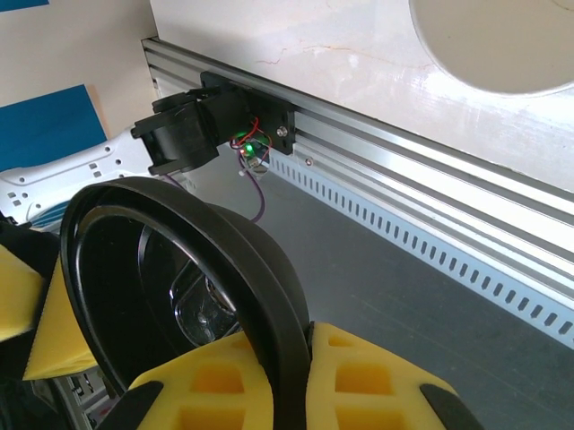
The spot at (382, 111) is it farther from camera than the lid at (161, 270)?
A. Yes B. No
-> A.
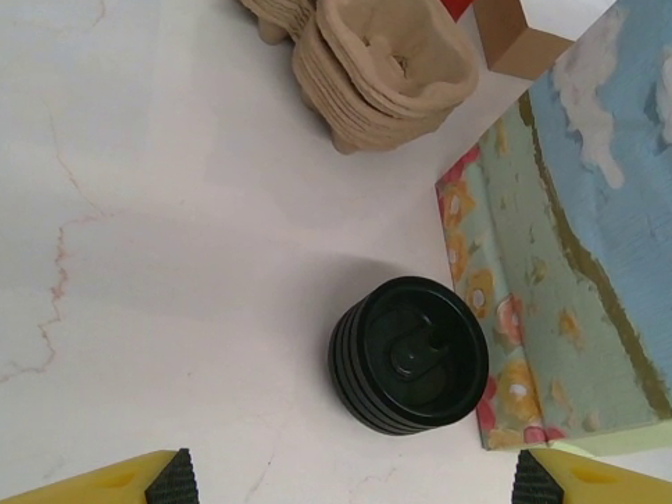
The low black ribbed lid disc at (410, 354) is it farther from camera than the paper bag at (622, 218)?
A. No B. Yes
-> B.
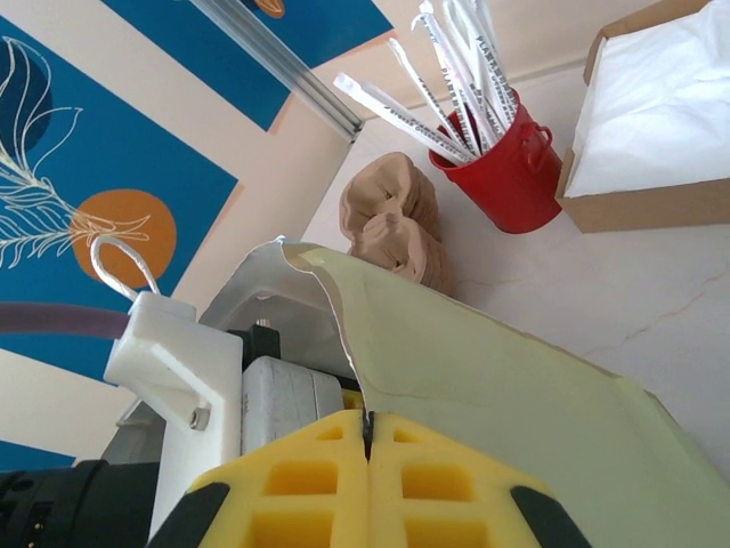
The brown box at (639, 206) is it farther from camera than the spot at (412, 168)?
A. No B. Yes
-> A.
